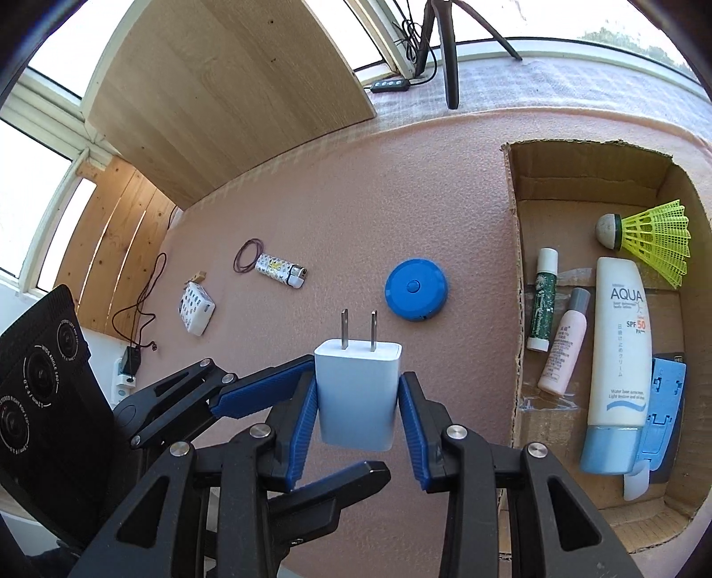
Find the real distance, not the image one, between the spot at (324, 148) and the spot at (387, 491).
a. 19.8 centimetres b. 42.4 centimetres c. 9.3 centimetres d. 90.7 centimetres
b
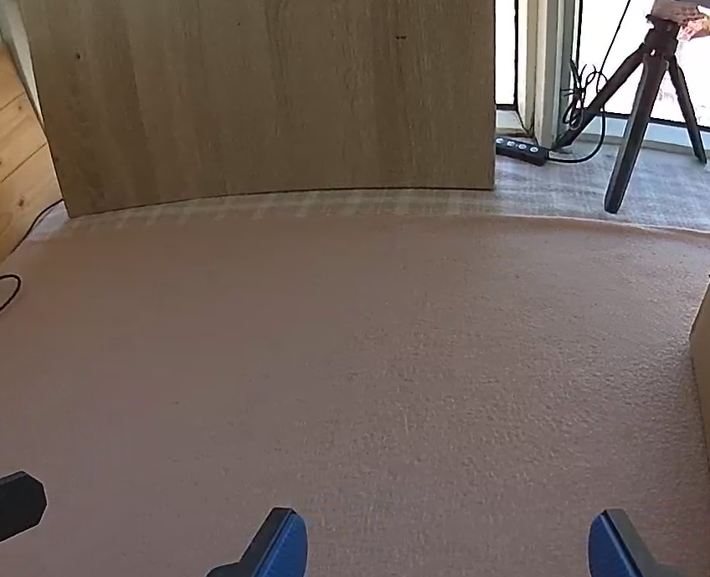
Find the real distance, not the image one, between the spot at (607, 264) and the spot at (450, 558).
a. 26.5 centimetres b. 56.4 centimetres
a
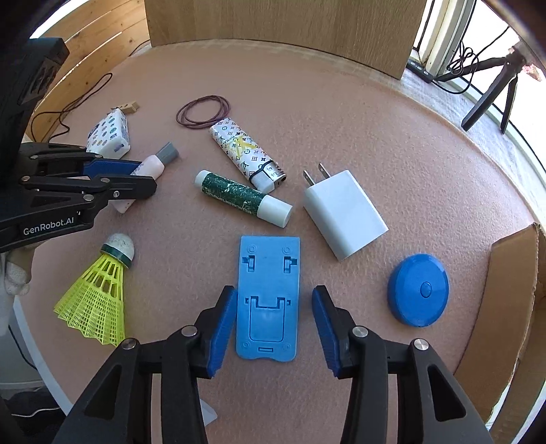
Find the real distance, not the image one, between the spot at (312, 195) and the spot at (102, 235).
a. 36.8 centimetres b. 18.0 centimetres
b
